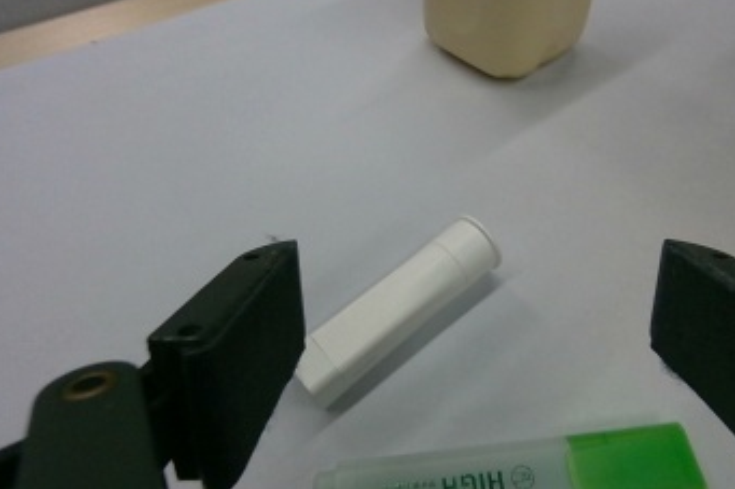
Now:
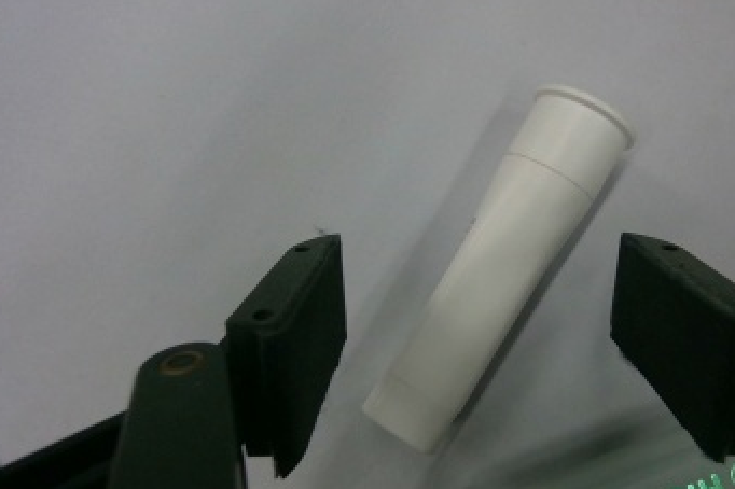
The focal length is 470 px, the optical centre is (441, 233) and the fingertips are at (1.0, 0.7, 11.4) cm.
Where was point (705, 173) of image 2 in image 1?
[549, 302]
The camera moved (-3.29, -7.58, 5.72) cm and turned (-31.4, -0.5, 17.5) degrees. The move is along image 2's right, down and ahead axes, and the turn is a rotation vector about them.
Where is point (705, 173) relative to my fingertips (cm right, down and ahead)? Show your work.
Match in image 1: (549, 302)
Lens distortion: small
Corrected for the turn = (549, 302) rotated by (31.4, 0.5, -17.5) degrees = (539, -5)
Disparity in y = -5 - 173 = -178 px
Pixels from centre = -5 - 233 = -238 px
Depth = (focal length · move down - pixels from centre · move ahead) / disparity = (470 · (-7.58) - (-238) · 5.72) / (-178) = (-3562.6 - (-1361.36)) / (-178) = -2201.24 / (-178) = 12.4 cm
Right of the camera = (x - centre x) · depth / focal length = (705 - 441) · 12.4 / 470 = 7.0 cm
Down from the camera = (y - centre y) · depth / focal length = (173 - 233) · 12.4 / 470 = -1.6 cm
Offset = (right, down, depth) - fingertips = (7.0, -1.6, 12.4) - (1.0, 0.7, 11.4) = (6.0, -2.3, 1.0) cm
Between the fingers? no
